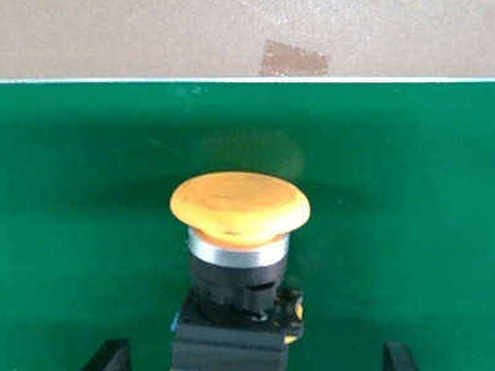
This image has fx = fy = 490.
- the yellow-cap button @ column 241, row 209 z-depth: 14 cm
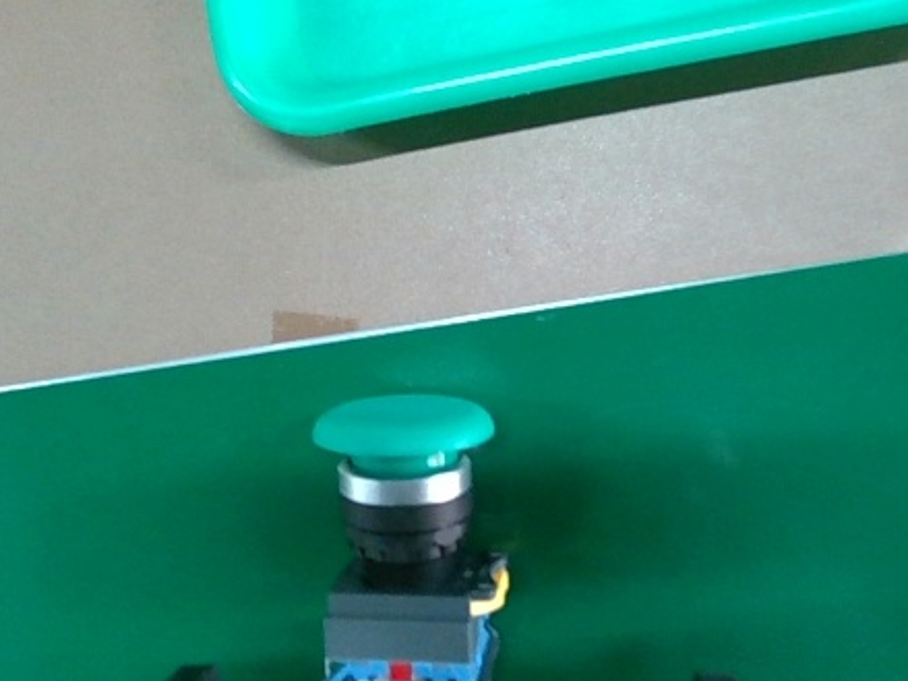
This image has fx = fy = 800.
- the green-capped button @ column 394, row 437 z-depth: 18 cm
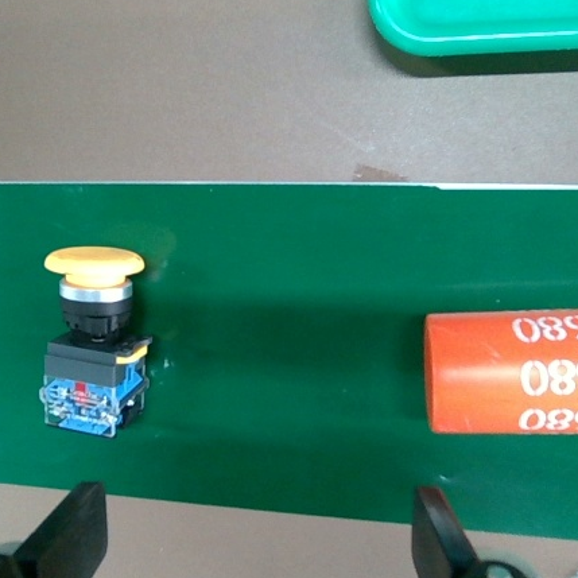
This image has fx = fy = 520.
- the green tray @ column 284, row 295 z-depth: 23 cm
